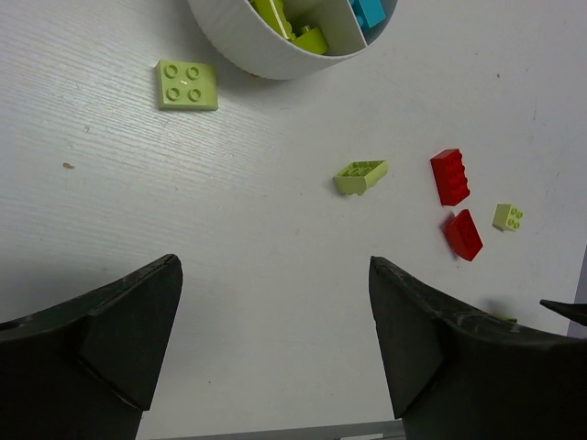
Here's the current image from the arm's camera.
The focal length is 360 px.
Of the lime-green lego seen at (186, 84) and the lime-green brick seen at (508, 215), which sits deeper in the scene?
lime-green brick
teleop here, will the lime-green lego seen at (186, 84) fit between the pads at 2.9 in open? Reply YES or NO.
YES.
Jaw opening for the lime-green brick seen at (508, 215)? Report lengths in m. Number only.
0.039
